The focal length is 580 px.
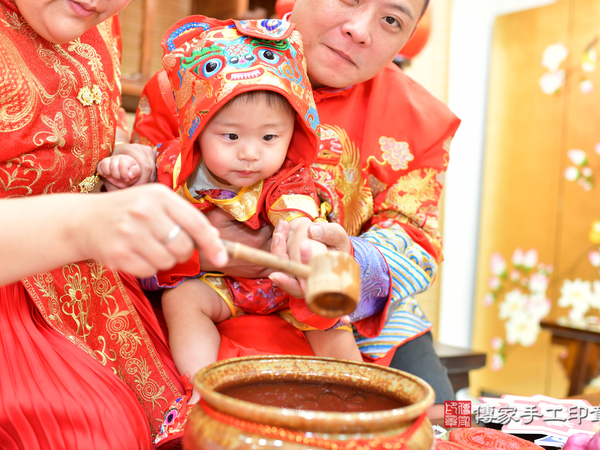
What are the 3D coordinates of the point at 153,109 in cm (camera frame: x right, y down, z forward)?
(-31, -25, 125)

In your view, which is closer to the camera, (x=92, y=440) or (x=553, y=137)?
(x=92, y=440)

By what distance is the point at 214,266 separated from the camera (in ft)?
3.01

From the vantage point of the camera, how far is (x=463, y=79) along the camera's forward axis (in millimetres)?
3455

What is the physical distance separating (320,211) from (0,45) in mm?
607

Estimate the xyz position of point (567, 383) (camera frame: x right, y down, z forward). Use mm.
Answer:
(1364, 808, 2954)

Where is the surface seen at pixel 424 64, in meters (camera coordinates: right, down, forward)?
(0.61, -0.79, 2.84)

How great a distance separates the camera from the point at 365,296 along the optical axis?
1029 millimetres

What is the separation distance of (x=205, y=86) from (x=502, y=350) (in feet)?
9.36

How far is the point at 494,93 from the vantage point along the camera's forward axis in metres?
3.42

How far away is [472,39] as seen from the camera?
3457 millimetres

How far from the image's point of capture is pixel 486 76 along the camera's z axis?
11.5 feet

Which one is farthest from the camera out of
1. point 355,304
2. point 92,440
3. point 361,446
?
point 92,440

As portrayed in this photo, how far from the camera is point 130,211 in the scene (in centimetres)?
50

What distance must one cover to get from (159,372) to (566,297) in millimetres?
2635

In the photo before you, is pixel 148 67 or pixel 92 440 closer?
pixel 92 440

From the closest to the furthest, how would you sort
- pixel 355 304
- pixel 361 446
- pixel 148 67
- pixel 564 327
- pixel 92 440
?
1. pixel 361 446
2. pixel 355 304
3. pixel 92 440
4. pixel 148 67
5. pixel 564 327

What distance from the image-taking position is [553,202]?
10.1 feet

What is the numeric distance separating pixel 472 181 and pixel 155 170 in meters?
2.79

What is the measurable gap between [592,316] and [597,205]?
1.81 feet

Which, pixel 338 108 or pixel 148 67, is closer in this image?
pixel 338 108

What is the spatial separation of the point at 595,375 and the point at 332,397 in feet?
6.63

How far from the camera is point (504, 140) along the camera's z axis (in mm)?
3368
